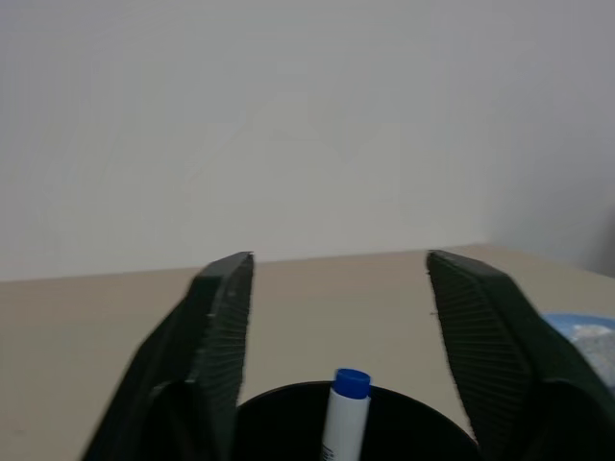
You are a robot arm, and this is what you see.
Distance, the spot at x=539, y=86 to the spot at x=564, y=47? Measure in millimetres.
Straight line: 98 millimetres.

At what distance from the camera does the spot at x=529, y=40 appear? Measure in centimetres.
About 79.9 centimetres from the camera.

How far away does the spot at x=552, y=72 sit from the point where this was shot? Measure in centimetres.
Estimated at 82.5 centimetres.

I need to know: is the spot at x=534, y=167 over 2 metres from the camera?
No

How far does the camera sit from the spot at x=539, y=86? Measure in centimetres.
I'd say 82.7 centimetres.

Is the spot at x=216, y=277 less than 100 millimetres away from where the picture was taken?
Yes

